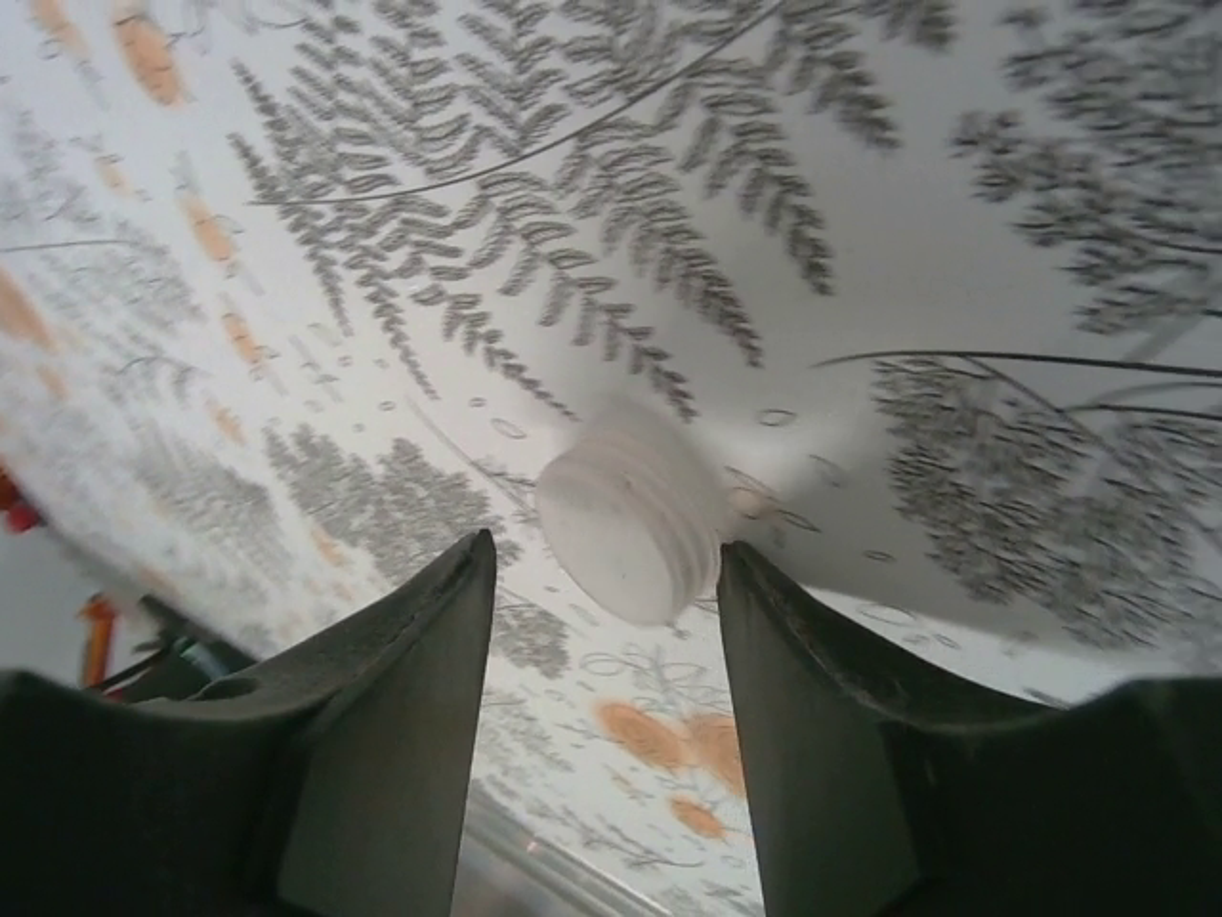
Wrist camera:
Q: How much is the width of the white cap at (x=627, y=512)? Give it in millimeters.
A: Something like 41mm.
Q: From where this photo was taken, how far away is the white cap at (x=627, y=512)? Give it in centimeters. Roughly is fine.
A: 15cm or so.
